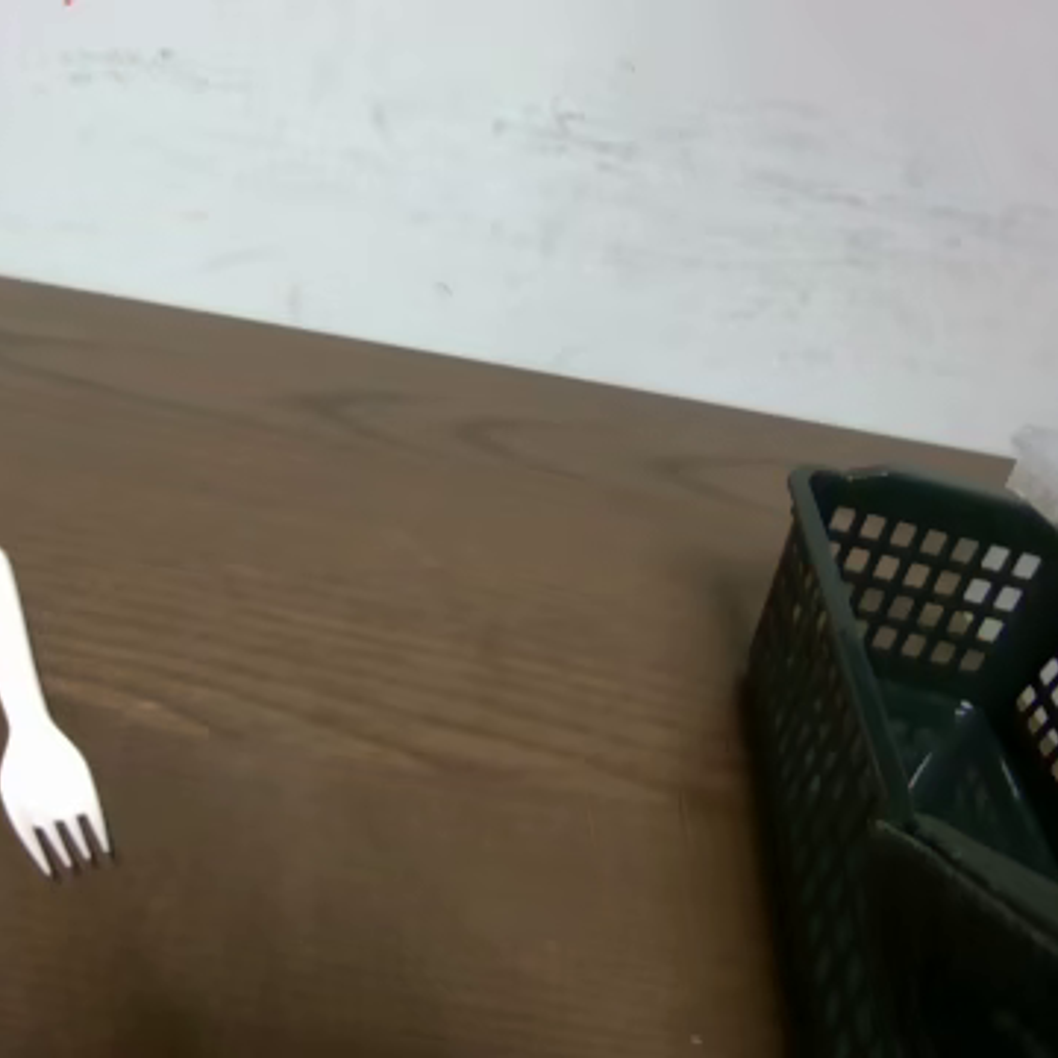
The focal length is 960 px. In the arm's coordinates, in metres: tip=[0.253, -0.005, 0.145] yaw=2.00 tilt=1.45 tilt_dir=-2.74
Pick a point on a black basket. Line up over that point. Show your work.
Black basket: at (1015, 794)
Going straight down, the gripper lands: below the picture
Error right in the picture: about 0.256 m
Error up in the picture: about 0.177 m
Picture right, in the arm's axes = (cos(yaw), sin(yaw)) = (cos(2.00), sin(2.00)) = (-0.416, 0.909)
Picture up, in the arm's axes = (-sin(yaw), cos(yaw)) = (-0.909, -0.416)
Move = error right * picture right + error up * picture up = 0.256 * (-0.416, 0.909) + 0.177 * (-0.909, -0.416) = (-0.267, 0.159) m
Target = tip + move = (0.253, -0.005) + (-0.267, 0.159) = (-0.014, 0.154) m
Distance to move = sqrt((-0.267)^2 + 0.159^2) = 0.311 m
Lined up to begin with (within 0.02 m)? 0.311 >= 0.02, so no
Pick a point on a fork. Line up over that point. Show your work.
Fork: at (22, 715)
Going straight down, the gripper lands: below the picture
Error right in the picture: about -0.094 m
Error up in the picture: about 0.162 m
Picture right, in the arm's axes = (cos(yaw), sin(yaw)) = (cos(2.00), sin(2.00)) = (-0.416, 0.909)
Picture up, in the arm's axes = (-sin(yaw), cos(yaw)) = (-0.909, -0.416)
Move = error right * picture right + error up * picture up = -0.094 * (-0.416, 0.909) + 0.162 * (-0.909, -0.416) = (-0.108, -0.153) m
Target = tip + move = (0.253, -0.005) + (-0.108, -0.153) = (0.145, -0.158) m
Distance to move = sqrt((-0.108)^2 + (-0.153)^2) = 0.187 m
Lined up to begin with (within 0.02 m)? 0.187 >= 0.02, so no
